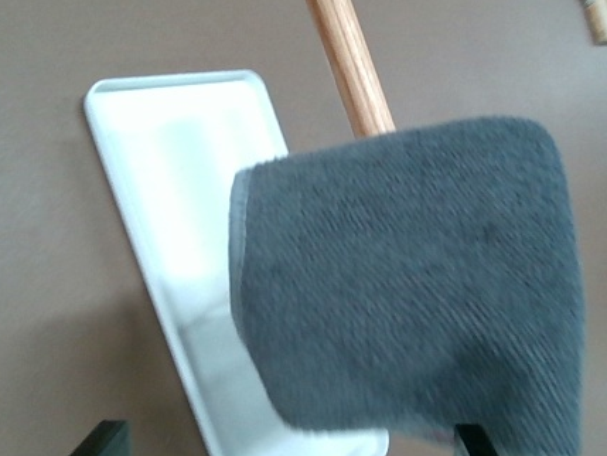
**Question:** Of the surface at (x=316, y=38) and the surface at (x=36, y=278), which is a longer way from the camera?
**Answer:** the surface at (x=316, y=38)

**Question:** Of the surface at (x=459, y=278) and the surface at (x=72, y=147), which is a longer way from the camera?
**Answer:** the surface at (x=72, y=147)

**Question:** Of the surface at (x=248, y=27) and the surface at (x=317, y=186), which is a longer way from the camera?
**Answer:** the surface at (x=248, y=27)

